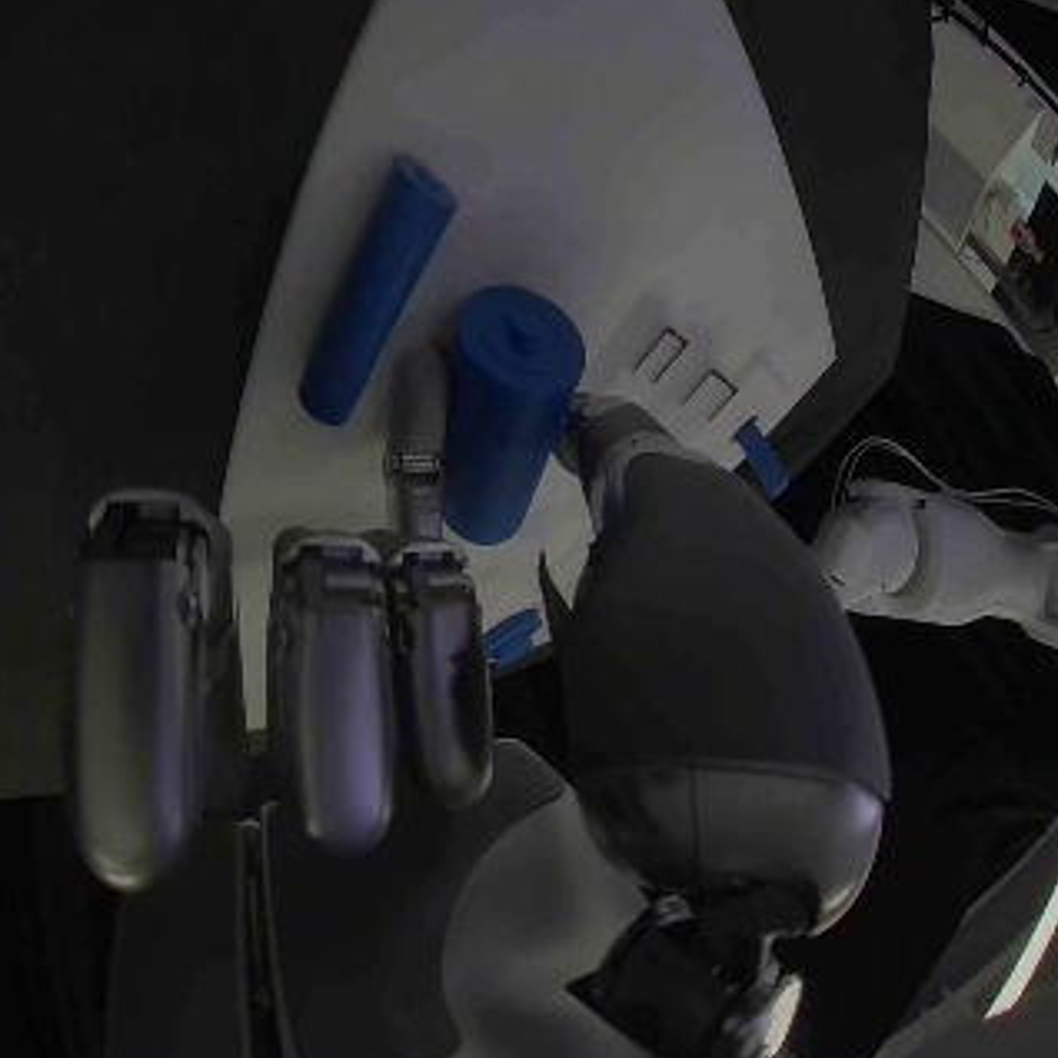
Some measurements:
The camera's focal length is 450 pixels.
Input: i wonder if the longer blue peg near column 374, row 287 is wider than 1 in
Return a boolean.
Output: false
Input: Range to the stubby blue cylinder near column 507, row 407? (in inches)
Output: In camera coordinates, the stubby blue cylinder near column 507, row 407 has a depth of 4.1 in.
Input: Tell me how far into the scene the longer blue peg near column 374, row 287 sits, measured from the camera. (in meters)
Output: The distance from the camera to the longer blue peg near column 374, row 287 is 0.081 m.
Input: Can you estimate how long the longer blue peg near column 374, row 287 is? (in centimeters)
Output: The estimated length of the longer blue peg near column 374, row 287 is 4.8 cm.
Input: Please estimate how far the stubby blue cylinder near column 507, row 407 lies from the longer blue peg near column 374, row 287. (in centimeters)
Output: distance from the stubby blue cylinder near column 507, row 407 to the longer blue peg near column 374, row 287 is roughly 3.8 cm
